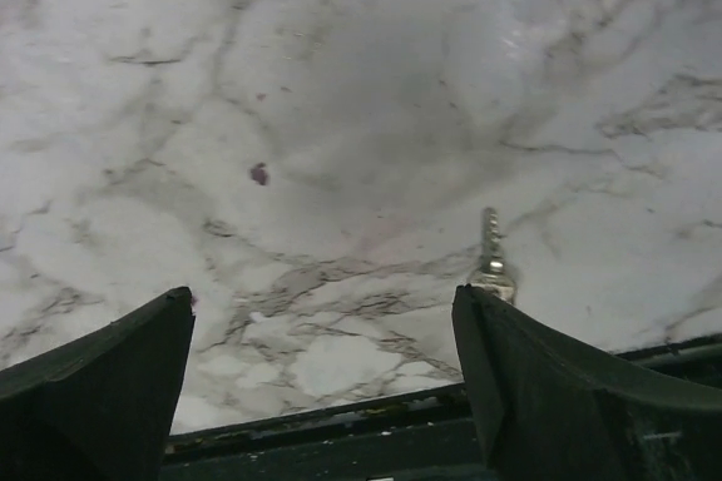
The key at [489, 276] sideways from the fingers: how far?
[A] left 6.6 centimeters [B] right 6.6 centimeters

[B]

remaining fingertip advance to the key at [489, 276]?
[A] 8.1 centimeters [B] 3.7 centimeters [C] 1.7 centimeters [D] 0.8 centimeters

[B]

